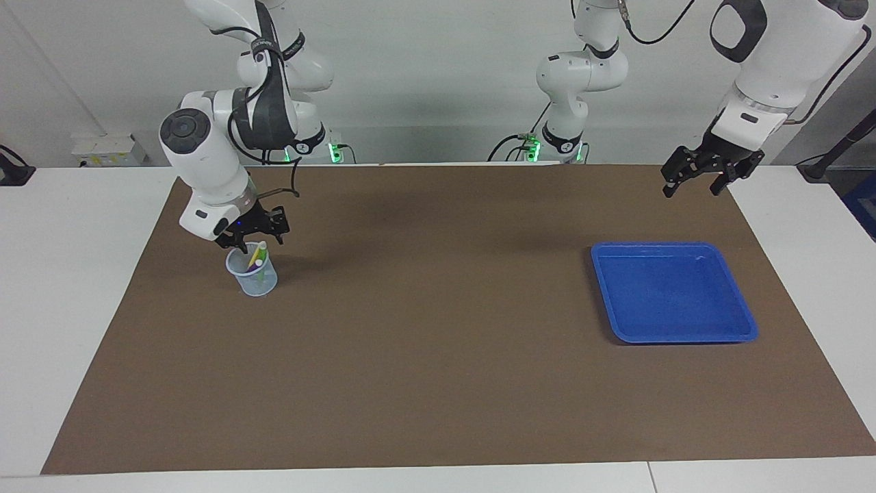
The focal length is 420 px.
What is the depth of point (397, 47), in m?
1.599
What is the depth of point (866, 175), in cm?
244.8
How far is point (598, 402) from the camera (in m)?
0.860
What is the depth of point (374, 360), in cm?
90.3
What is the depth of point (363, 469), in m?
0.778
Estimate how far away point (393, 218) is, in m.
1.132
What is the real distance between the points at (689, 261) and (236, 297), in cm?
111.5
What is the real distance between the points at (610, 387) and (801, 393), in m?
0.403
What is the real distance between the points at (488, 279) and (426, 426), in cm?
36.7
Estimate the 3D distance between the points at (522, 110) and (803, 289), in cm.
120.3
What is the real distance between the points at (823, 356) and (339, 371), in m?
1.062
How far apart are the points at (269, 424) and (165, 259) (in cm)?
51.3
